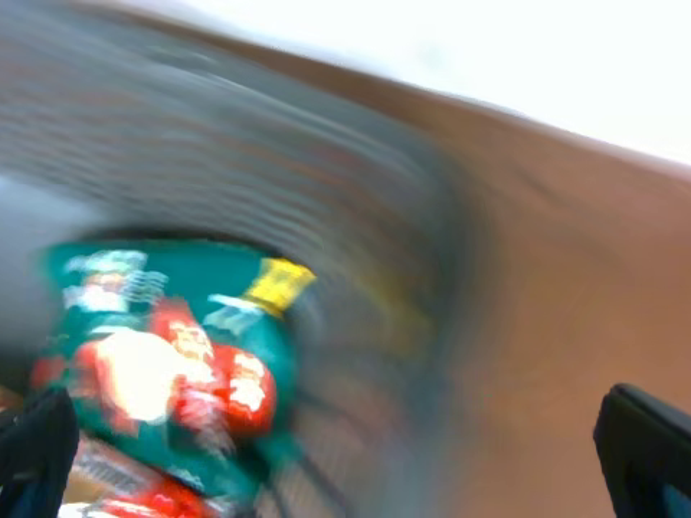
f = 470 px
In this image, the spot at pixel (628,144) is behind the spot at pixel (166,331) by roughly 8.4 inches.
Measured from the camera, the closer of the spot at pixel (687,196) and the spot at pixel (531,64) is the spot at pixel (531,64).
The z-distance from the camera to the spot at pixel (608,364) is 20.1 inches.
Measured from the camera, the spot at pixel (503,276) is 20.1 inches away.
From the spot at pixel (531,64) to the spot at pixel (503,276) it is 8.8 inches.
By my estimate, the spot at pixel (654,308) is 21.0 inches from the camera.
